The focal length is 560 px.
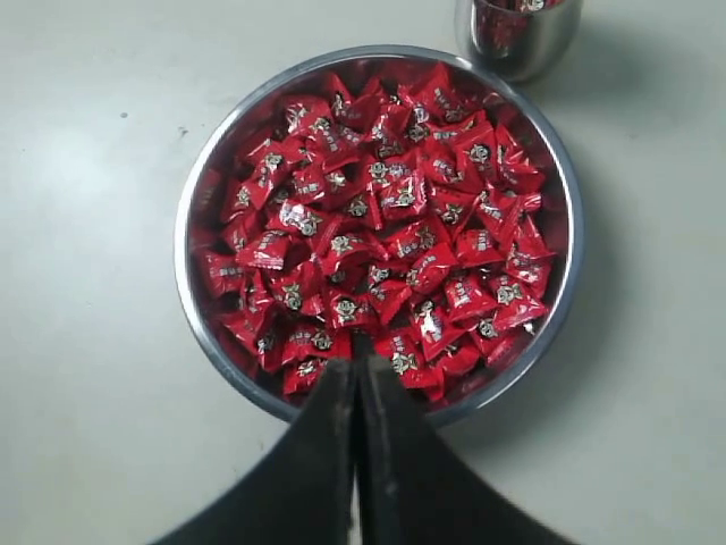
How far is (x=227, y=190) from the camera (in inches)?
14.14

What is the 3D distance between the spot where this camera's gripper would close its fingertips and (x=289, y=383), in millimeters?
204

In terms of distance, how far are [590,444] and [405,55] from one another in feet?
0.815

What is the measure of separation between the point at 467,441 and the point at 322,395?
24.0 cm

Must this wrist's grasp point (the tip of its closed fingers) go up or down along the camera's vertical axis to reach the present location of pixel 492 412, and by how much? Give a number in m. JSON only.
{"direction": "down", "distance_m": 0.060}

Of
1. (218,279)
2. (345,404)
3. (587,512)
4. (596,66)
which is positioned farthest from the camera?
(596,66)

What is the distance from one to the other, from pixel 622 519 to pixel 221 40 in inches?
15.73

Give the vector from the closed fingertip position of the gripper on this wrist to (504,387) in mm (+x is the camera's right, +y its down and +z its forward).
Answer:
(72, 38, 162)

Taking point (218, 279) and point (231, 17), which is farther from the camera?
point (231, 17)

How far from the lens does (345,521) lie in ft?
0.207

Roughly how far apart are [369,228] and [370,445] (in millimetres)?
267

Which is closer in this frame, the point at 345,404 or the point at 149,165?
the point at 345,404

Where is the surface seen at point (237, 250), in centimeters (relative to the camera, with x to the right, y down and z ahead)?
(-7.5, 0.1, 33.8)

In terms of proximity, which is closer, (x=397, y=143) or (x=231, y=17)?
(x=397, y=143)

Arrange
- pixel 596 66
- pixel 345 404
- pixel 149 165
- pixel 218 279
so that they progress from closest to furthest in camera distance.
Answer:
pixel 345 404 → pixel 218 279 → pixel 596 66 → pixel 149 165

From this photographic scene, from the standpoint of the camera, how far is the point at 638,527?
288mm

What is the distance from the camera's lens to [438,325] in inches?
12.42

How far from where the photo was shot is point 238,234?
0.342m

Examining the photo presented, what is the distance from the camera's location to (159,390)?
35.0 cm

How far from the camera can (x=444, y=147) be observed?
349 millimetres

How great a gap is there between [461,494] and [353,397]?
31 mm

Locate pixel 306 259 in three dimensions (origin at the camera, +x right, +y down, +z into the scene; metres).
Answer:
(-0.033, 0.007, 0.343)

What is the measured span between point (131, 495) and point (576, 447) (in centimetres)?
25.8

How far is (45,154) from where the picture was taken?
0.414 metres

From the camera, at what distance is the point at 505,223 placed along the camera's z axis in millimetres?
322

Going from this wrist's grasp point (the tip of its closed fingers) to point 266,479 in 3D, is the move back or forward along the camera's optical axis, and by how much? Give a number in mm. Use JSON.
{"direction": "back", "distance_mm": 48}

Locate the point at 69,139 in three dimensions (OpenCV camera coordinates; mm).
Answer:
(-214, -81, 415)
